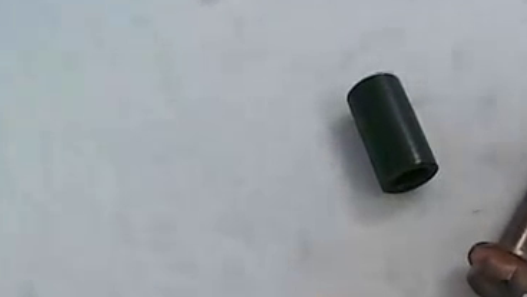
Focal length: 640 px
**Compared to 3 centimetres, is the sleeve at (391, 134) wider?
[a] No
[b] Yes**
a

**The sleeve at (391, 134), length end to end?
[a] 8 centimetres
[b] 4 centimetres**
b

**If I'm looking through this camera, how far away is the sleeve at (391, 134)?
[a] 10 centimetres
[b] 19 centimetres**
b

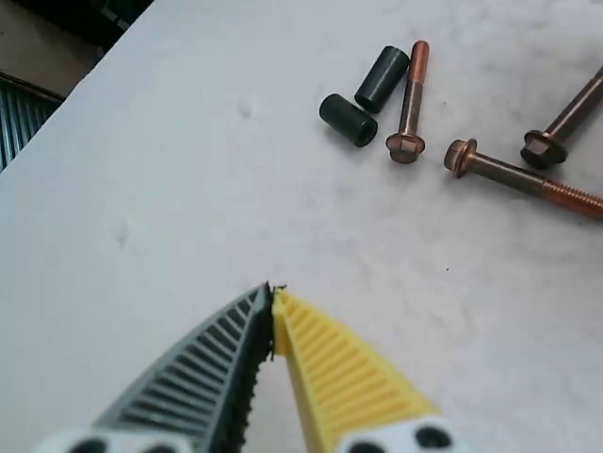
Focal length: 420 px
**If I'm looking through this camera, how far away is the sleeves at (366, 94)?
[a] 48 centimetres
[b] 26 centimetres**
b

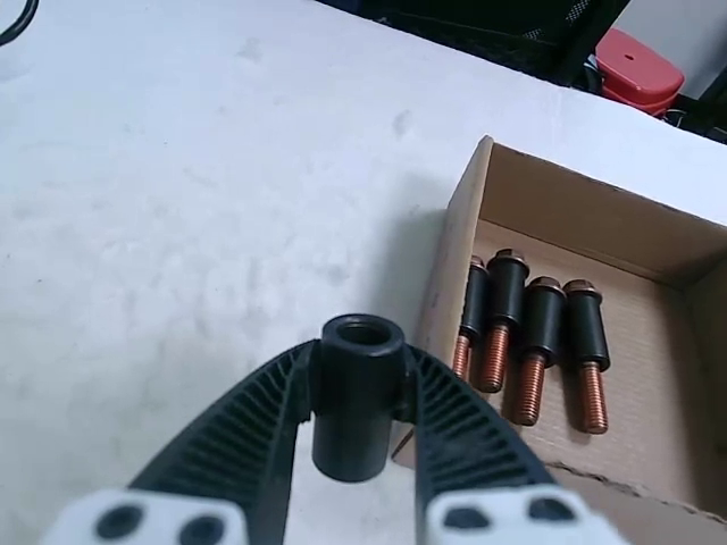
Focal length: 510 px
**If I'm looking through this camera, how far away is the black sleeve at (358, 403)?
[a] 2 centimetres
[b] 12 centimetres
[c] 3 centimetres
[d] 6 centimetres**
b

